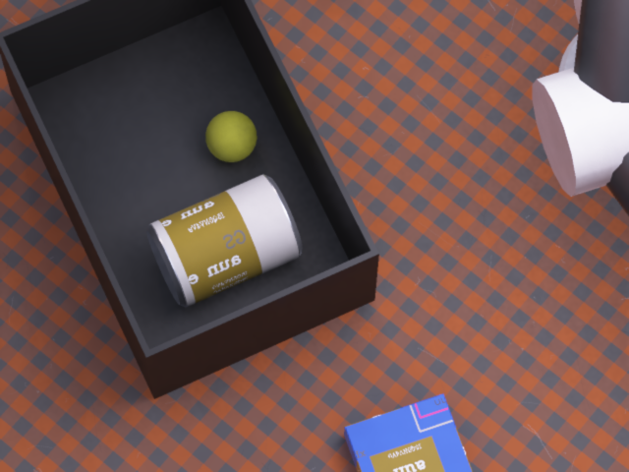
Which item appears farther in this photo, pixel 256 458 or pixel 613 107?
pixel 256 458

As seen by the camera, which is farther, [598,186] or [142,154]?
[142,154]

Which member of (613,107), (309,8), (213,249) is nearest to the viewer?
(613,107)

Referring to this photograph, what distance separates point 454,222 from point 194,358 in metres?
0.262

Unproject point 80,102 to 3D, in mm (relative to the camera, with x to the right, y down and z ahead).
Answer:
(-199, -113, 2206)

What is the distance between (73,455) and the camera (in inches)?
82.99

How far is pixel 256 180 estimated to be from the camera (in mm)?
2120

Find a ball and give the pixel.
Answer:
(231, 136)

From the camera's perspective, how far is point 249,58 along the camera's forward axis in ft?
7.264

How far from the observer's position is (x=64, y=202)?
2.153m

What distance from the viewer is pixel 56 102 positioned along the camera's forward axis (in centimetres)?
220.6

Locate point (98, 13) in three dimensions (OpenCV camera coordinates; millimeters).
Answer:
(-177, -183, 2139)

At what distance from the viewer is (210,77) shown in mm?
2215

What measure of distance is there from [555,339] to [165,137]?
37.0 centimetres

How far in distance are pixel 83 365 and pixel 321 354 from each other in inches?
7.72

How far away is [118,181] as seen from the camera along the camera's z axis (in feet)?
7.162

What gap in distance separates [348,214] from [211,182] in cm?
16.2

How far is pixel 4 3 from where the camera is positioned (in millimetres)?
2239
